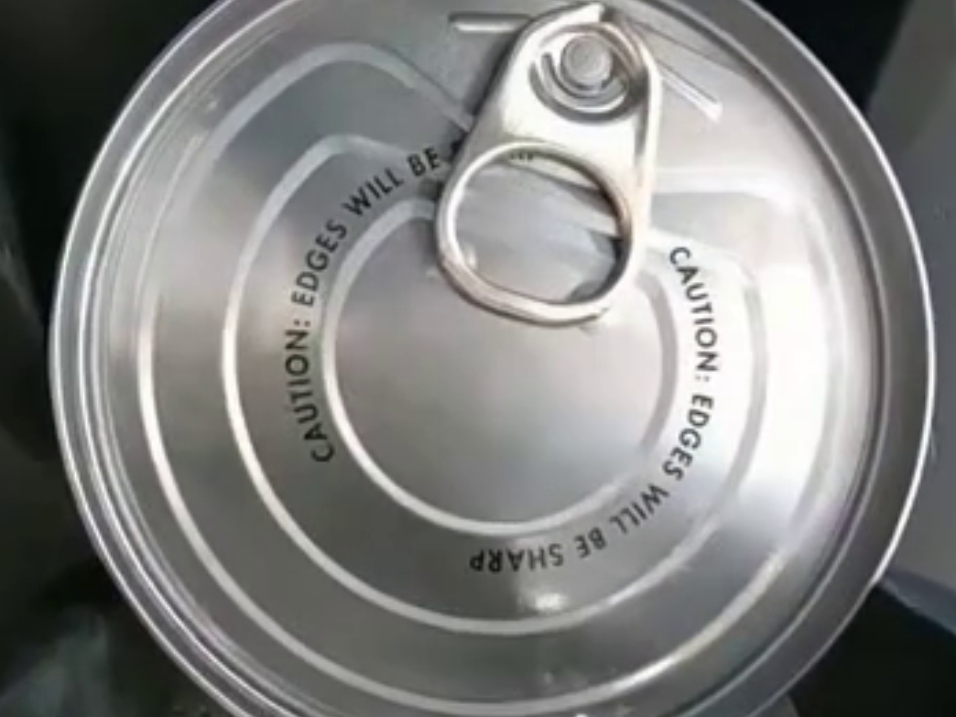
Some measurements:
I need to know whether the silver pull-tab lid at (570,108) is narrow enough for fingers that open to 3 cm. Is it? Yes.
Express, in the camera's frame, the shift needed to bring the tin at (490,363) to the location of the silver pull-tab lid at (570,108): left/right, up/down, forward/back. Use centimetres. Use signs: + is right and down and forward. (0.8, -2.4, 0.0)
